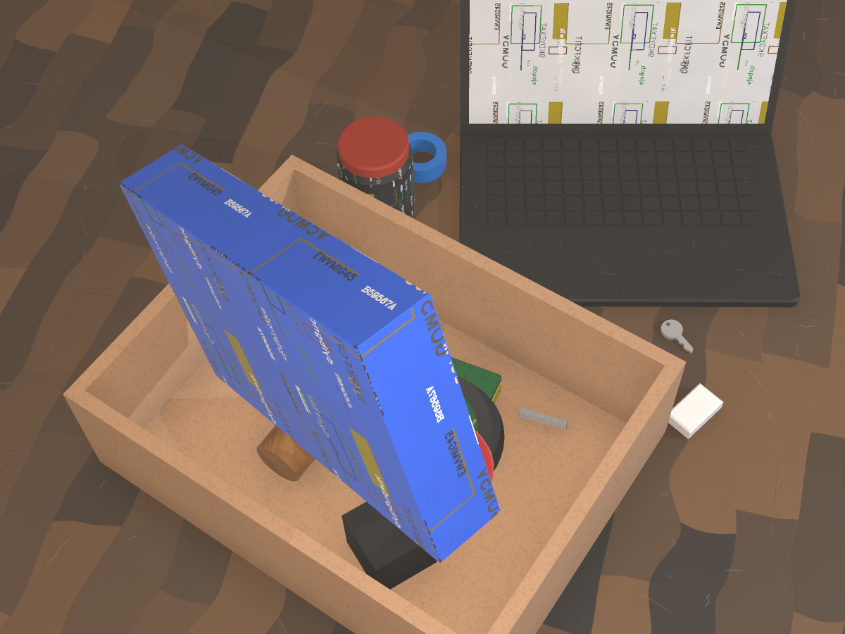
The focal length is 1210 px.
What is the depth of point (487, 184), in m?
1.216
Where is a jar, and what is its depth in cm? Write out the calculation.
Pixel: (378, 161)
Edge pixels: (337, 169), (412, 165)
Size in pixels = √((412 - 337)² + (169 - 165)²) = 75 px
True size ≈ 7.1 cm
Depth = focal length × true size / size in pixels = 1210 × 7.1 / 75 = 114.5 cm
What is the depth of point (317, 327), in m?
0.723
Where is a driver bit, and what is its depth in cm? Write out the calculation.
Pixel: (543, 418)
Edge pixels: (519, 411), (567, 425)
Size in pixels = √((567 - 519)² + (425 - 411)²) = 50 px
True size ≈ 4.4 cm
Depth = focal length × true size / size in pixels = 1210 × 4.4 / 50 = 106.5 cm
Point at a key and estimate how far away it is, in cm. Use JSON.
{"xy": [675, 333], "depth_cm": 112.3}
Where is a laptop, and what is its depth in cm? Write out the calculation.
Pixel: (627, 148)
Edge pixels: (460, 153), (774, 153)
Size in pixels = 774 - 460 = 314 px
True size ≈ 31.9 cm
Depth = focal length × true size / size in pixels = 1210 × 31.9 / 314 = 122.9 cm
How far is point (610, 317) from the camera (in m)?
1.139
